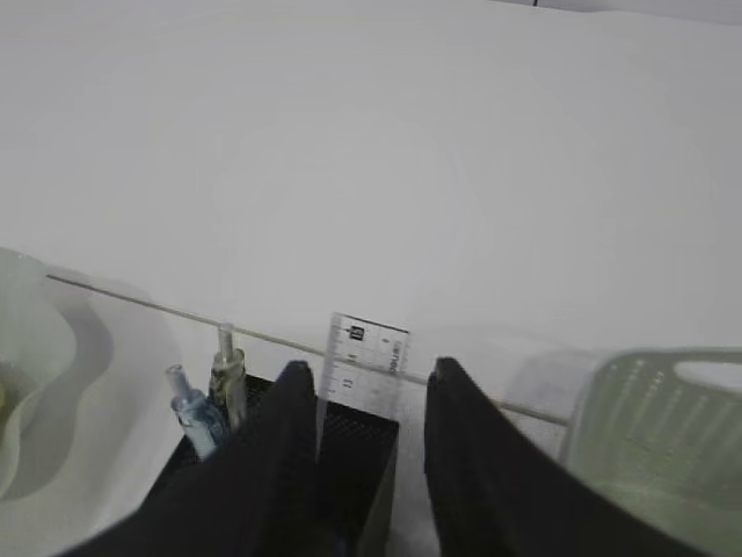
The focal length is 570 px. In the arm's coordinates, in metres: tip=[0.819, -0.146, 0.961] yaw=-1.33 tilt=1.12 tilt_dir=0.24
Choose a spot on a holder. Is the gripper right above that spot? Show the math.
Holder: pixel (359, 463)
Spot straight below the gripper: (365, 502)
Offset right in the picture: about -0.002 m
Offset up in the picture: about 0.013 m
Picture right, in the arm's axes = (cos(yaw), sin(yaw)) = (cos(-1.33), sin(-1.33)) = (0.238, -0.971)
Picture up, in the arm's axes = (-sin(yaw), cos(yaw)) = (0.971, 0.238)
Move = offset right * picture right + offset up * picture up = -0.002 * (0.238, -0.971) + 0.013 * (0.971, 0.238) = (0.012, 0.005) m
New position = tip + move = (0.819, -0.146) + (0.012, 0.005) = (0.831, -0.141) m
Length of the move = sqrt(0.012^2 + 0.005^2) = 0.013 m
Lined up (within 0.02 m)? 0.013 < 0.02, so yes
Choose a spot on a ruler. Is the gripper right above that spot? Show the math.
Ruler: pixel (366, 362)
Spot straight below the gripper: (365, 502)
Offset right in the picture: about 0.002 m
Offset up in the picture: about 0.041 m
Picture right, in the arm's axes = (cos(yaw), sin(yaw)) = (cos(-1.33), sin(-1.33)) = (0.238, -0.971)
Picture up, in the arm's axes = (-sin(yaw), cos(yaw)) = (0.971, 0.238)
Move = offset right * picture right + offset up * picture up = 0.002 * (0.238, -0.971) + 0.041 * (0.971, 0.238) = (0.040, 0.008) m
New position = tip + move = (0.819, -0.146) + (0.040, 0.008) = (0.859, -0.138) m
Length of the move = sqrt(0.040^2 + 0.008^2) = 0.041 m
Lined up (within 0.02 m)? 0.041 >= 0.02, so no
